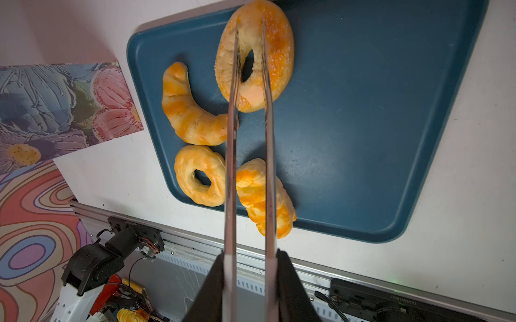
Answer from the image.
Question: The blue tray seen at column 362, row 105 sits toward which compass direction, west or east, if this photo was taken with the camera level and looking south?
1: east
2: west
Answer: 2

Question: Is it true that the part of the blue tray seen at column 362, row 105 is anywhere but the right half of the image?
1: no
2: yes
Answer: 1

